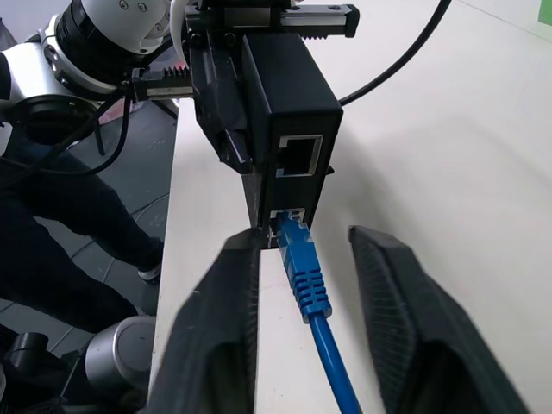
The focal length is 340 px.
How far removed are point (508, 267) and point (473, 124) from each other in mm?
129

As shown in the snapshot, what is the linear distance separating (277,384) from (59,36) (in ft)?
0.83

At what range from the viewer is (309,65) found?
0.11 m

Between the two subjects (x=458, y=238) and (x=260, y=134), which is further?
(x=458, y=238)

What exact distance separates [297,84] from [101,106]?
8.54 inches

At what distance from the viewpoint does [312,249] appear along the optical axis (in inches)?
4.36

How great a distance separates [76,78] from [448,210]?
0.27 metres

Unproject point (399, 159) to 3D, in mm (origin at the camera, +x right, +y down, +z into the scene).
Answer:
(99, -36, 263)

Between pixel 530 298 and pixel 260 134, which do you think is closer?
pixel 260 134

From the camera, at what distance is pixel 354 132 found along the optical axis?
298mm

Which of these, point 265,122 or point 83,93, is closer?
point 265,122

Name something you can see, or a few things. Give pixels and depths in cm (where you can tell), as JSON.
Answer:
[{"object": "blue Ethernet cable", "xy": [327, 341]}, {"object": "box", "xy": [290, 103], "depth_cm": 9.6}]

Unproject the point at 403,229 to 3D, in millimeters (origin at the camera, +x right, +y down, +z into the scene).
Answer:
(86, 15, 222)

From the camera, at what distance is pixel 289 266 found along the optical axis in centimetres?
11.1

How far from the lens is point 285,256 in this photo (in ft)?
0.38

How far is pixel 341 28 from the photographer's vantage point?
142 millimetres

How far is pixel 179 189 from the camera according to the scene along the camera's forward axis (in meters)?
0.33

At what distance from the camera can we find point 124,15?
0.651 feet
